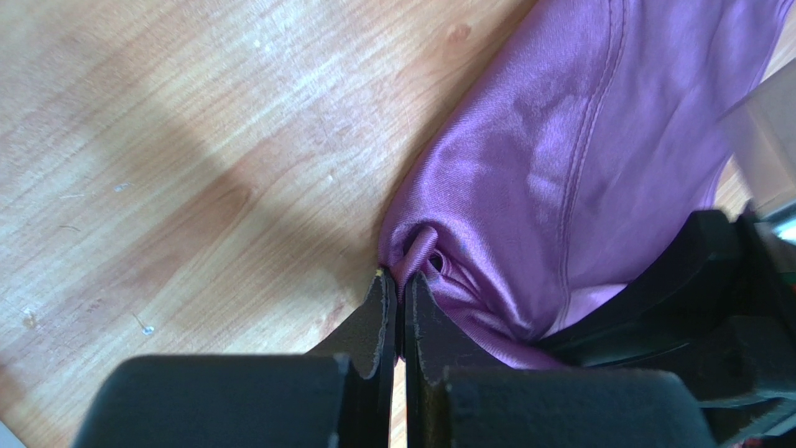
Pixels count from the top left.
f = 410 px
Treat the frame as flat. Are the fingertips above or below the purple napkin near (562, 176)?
below

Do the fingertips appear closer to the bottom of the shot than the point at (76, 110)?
yes

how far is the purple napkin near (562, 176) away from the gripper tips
0.089 metres

